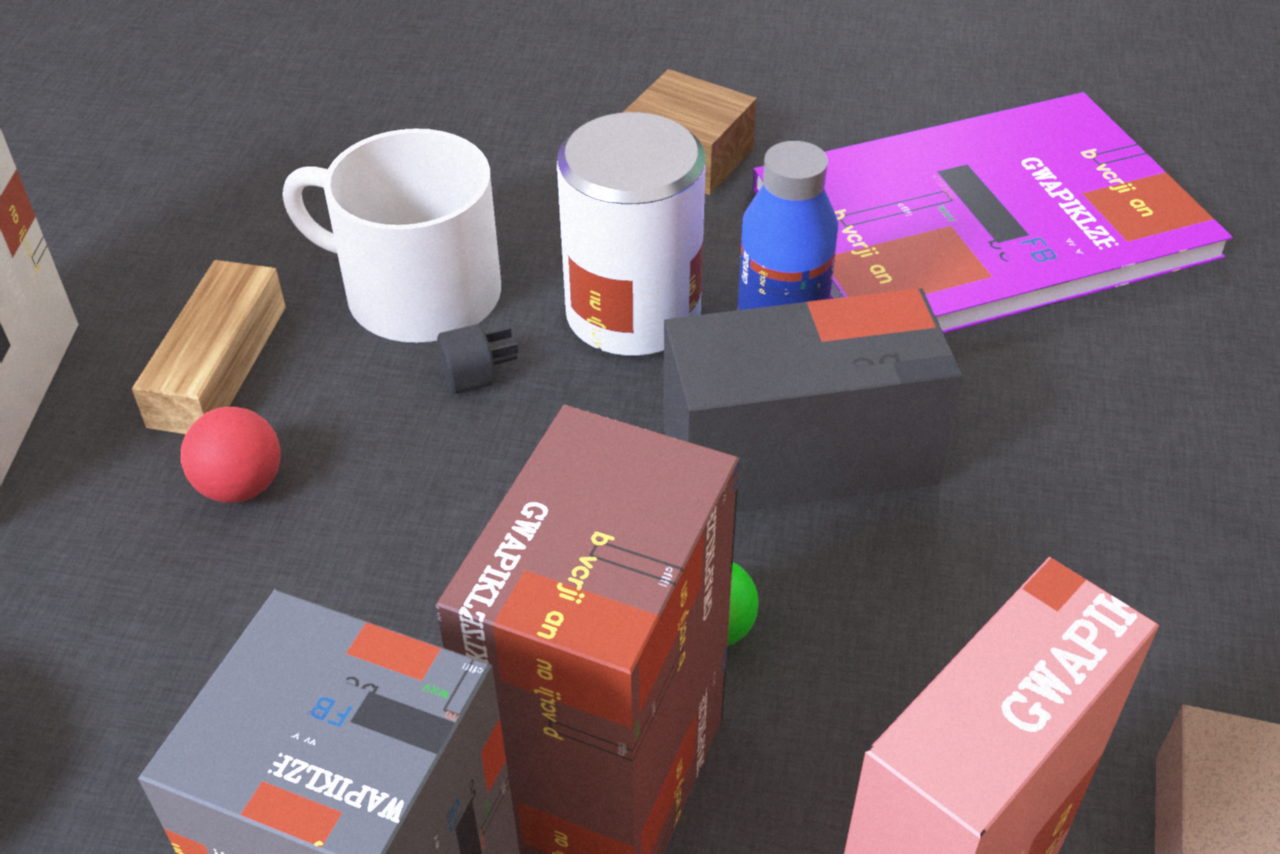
1. Does the box at (x=603, y=630) lie beyond 70 cm of the camera? Return a boolean.
False
2. What's the depth of the book at (x=1009, y=213) in this frame?
82.2 cm
3. Estimate depth: pixel (x=1100, y=665).
43.5 cm
4. camera distance: pixel (x=90, y=339) less than pixel (x=162, y=558)? Return a boolean.
False
